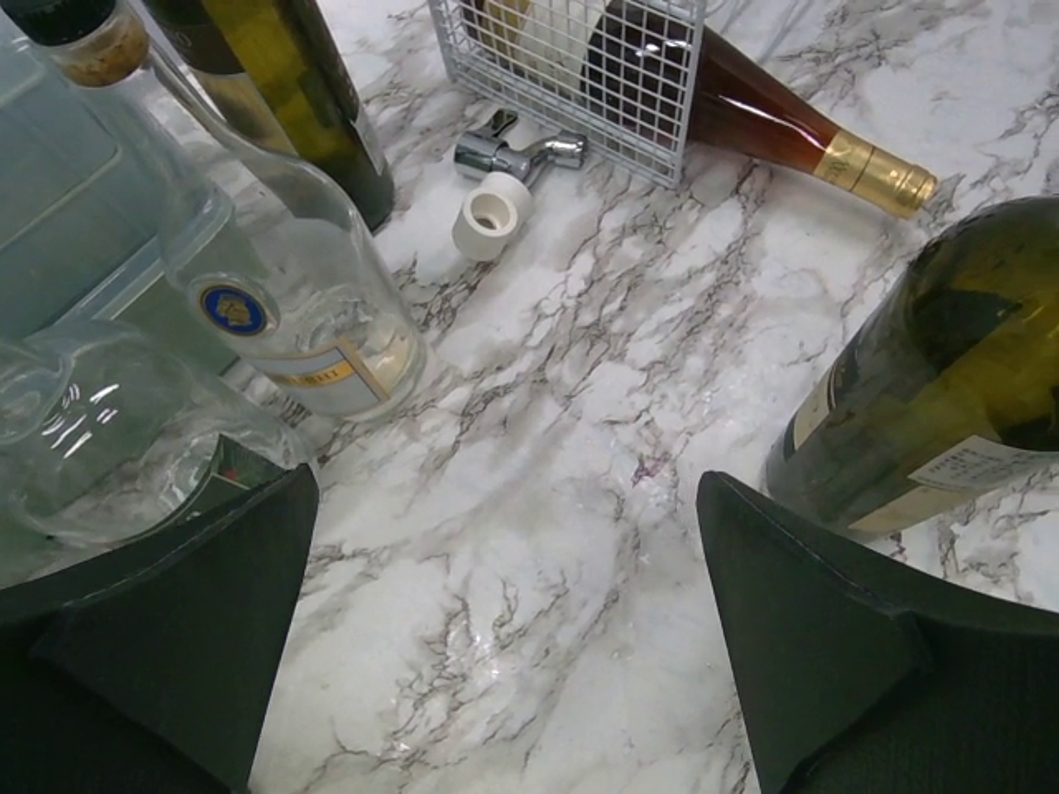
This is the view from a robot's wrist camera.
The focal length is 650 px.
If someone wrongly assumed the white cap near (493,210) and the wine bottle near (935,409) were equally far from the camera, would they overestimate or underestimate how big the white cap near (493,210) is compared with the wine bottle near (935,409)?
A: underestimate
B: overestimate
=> A
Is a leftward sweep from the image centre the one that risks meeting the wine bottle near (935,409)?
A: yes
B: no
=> B
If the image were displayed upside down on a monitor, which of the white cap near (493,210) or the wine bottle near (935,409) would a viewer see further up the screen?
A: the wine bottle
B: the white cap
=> A
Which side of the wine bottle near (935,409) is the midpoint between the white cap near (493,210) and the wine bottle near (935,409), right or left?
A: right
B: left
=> B
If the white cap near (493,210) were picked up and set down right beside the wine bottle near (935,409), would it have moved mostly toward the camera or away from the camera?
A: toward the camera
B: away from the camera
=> A
